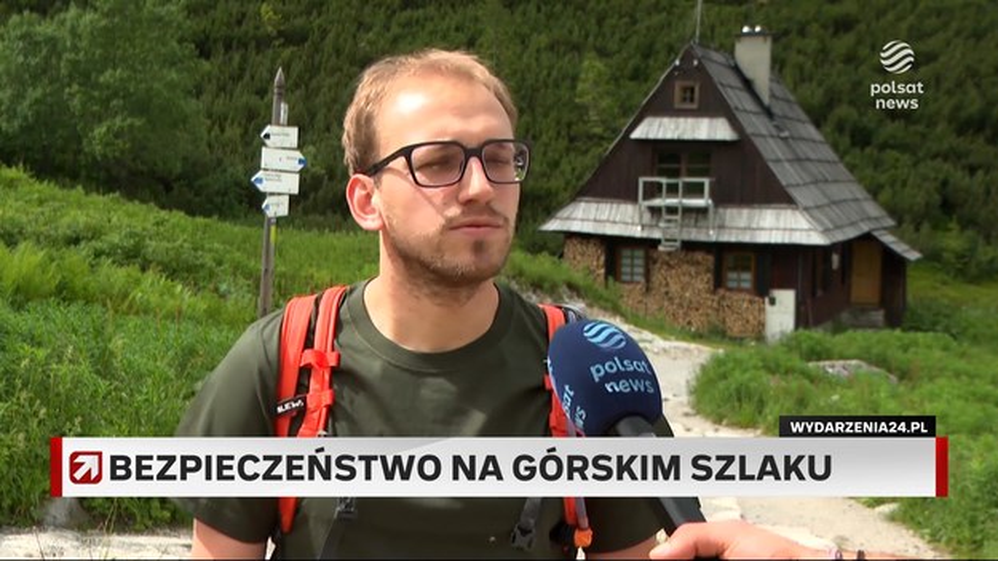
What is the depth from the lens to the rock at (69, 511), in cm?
535.9
